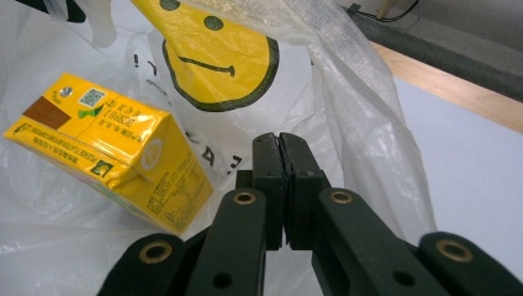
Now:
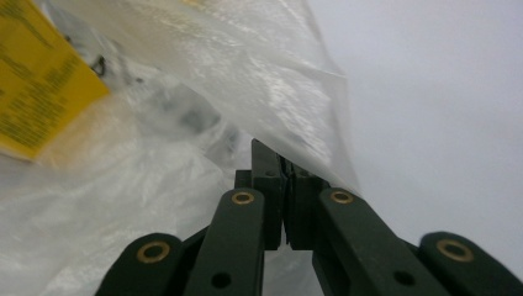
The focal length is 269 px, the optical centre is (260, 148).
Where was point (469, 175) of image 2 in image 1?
hidden
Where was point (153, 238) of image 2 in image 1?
on the gripper
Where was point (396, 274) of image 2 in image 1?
on the gripper
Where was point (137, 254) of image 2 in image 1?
on the gripper
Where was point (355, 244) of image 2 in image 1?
on the gripper
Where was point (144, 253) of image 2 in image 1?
on the gripper
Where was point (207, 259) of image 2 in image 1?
on the gripper
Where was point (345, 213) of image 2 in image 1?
on the gripper
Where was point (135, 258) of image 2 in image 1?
on the gripper
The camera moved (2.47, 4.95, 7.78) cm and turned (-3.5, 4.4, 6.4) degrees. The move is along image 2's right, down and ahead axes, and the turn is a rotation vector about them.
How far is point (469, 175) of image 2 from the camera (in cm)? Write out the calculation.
In image 1: hidden, so can't triangulate
Estimated depth ≈ 12.3 cm
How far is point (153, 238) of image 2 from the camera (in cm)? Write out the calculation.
In image 1: it moves with the camera, so can't triangulate
Estimated depth ≈ 5.9 cm
